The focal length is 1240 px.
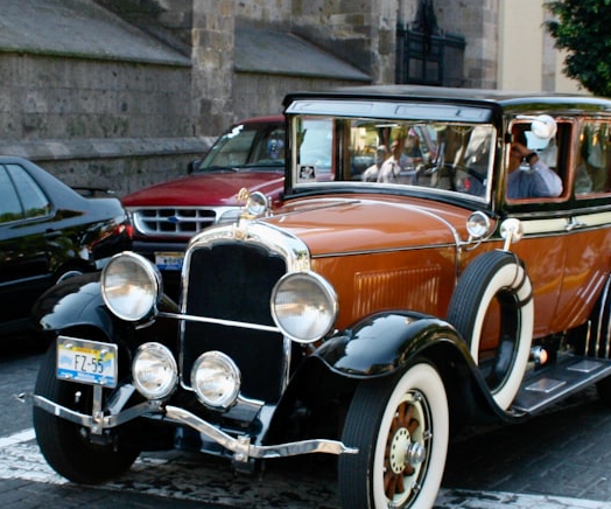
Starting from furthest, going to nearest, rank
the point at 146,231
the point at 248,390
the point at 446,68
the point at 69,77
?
the point at 446,68, the point at 69,77, the point at 146,231, the point at 248,390

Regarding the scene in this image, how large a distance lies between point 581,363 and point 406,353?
2.55 metres

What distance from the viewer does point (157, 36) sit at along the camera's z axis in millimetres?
19753

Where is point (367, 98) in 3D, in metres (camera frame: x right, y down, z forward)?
(0.34, -0.85, 6.74)

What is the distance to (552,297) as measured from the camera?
23.0ft

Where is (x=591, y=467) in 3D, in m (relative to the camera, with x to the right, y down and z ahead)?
(1.48, 1.10, 6.45)

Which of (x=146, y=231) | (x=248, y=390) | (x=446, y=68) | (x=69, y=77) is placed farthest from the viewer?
(x=446, y=68)

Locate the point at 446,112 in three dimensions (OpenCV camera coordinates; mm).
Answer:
(743, -748, 6502)

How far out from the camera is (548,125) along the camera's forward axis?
6453 mm

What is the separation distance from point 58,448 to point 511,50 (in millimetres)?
27738

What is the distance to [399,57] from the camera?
92.5ft

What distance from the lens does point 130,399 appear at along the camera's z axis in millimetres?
5461

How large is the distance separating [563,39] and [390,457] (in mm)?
22569

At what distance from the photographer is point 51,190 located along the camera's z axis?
9.64 m

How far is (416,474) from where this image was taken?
5355mm

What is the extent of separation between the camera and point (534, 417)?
765 centimetres

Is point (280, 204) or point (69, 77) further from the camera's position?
point (69, 77)

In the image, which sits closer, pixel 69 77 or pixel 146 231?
pixel 146 231

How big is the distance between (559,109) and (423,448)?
2480 mm

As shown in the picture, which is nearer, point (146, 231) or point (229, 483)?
point (229, 483)

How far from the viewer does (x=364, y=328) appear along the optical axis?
203 inches

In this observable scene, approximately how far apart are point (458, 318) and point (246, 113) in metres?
16.4

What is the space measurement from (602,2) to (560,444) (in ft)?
66.0
